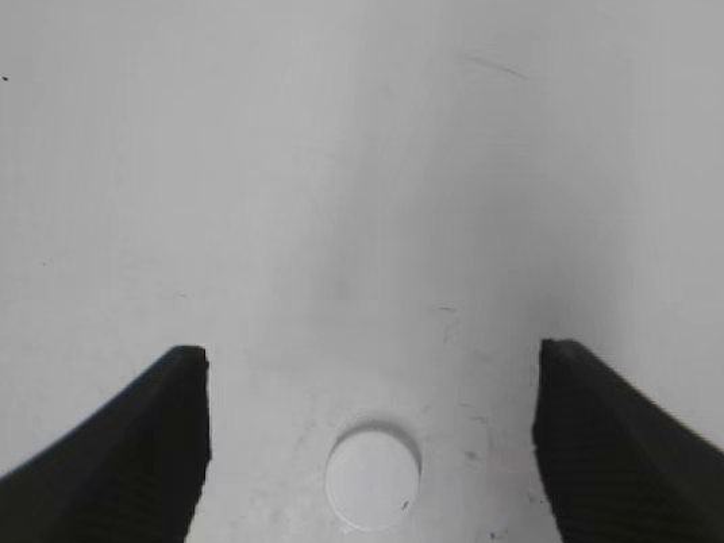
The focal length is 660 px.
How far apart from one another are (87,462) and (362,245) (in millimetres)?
209

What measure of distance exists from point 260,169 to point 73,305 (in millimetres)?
97

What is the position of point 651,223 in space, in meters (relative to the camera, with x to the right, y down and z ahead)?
(0.124, -0.021, 0.282)

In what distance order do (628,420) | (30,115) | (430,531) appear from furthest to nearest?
1. (30,115)
2. (430,531)
3. (628,420)

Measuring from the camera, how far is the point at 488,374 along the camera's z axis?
0.28 metres

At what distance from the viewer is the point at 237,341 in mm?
282

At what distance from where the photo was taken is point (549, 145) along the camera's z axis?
0.942 feet

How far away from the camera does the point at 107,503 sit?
80 mm

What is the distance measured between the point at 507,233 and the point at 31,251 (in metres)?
0.20

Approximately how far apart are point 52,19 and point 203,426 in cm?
25.8

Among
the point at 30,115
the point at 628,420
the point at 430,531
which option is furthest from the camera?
the point at 30,115

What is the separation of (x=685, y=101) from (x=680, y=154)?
0.95 inches

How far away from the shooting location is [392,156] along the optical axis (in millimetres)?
289

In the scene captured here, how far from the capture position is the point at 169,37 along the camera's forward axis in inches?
11.78

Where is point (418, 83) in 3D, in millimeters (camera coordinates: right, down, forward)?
(25, -84, 292)

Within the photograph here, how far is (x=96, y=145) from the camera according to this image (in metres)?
0.29

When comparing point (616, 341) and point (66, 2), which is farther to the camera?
point (66, 2)

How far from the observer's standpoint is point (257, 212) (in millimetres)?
288

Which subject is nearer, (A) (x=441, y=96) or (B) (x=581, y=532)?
(B) (x=581, y=532)

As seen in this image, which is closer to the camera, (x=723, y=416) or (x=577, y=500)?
(x=577, y=500)

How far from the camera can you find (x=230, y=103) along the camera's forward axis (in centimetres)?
29.5

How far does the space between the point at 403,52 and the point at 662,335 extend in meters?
0.17

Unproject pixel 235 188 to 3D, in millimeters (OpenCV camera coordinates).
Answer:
(-55, -36, 290)
